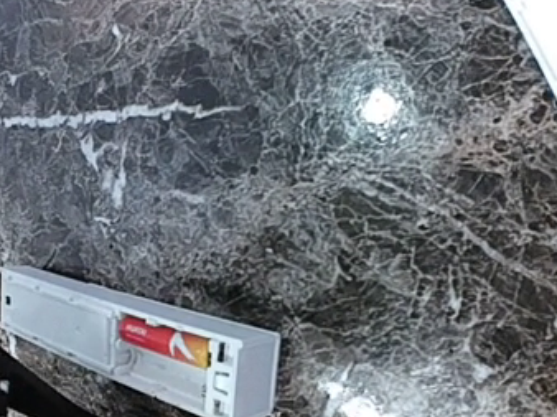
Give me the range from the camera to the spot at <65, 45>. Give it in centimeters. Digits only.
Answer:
26.8
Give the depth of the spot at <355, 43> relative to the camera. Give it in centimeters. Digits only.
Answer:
17.5
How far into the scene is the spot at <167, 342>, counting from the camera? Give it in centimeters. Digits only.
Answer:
18.3
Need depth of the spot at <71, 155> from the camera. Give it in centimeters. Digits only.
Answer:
25.5
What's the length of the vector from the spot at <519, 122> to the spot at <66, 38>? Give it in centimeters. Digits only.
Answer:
22.3
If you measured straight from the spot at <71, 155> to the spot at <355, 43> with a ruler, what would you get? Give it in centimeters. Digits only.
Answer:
14.8
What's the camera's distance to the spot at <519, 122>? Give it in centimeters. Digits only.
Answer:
14.4
